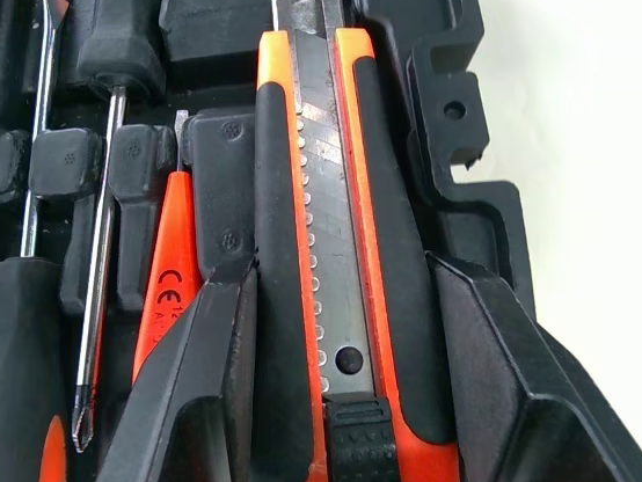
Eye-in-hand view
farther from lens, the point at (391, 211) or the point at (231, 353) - the point at (391, 211)
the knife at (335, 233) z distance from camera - 0.092m
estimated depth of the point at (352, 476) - 0.074m
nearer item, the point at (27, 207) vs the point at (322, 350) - the point at (322, 350)
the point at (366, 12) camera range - 0.115m
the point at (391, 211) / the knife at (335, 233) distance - 0.012m
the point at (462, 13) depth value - 0.108m
